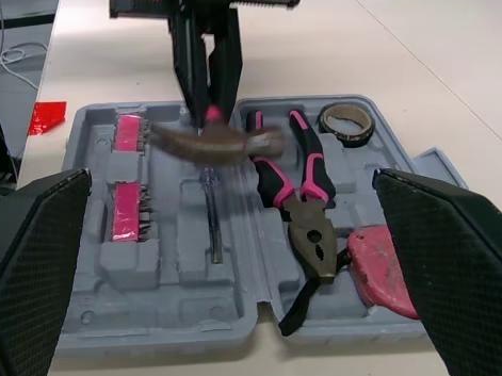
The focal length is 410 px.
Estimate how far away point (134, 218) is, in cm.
25.7
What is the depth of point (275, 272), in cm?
23.3
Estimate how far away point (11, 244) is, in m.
0.064
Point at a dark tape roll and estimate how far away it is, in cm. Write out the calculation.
Pixel: (343, 112)
Edges: (324, 108), (370, 137)
Size in the image = √((370 − 324)² + (137 − 108)²) = 54 px
Real size ≈ 4.3 cm
Distance from the camera = focal length × real size / size in the image = 410 × 4.3 / 54 = 32.6 cm
